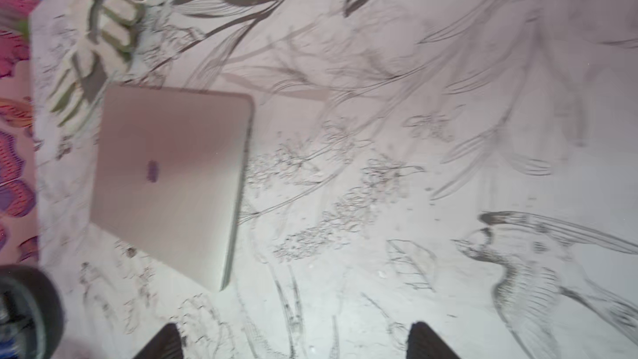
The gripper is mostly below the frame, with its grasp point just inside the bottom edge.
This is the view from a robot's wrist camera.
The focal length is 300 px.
Input: Under 200 mm from my fingertips to the laptop located at (173,137)?
Output: no
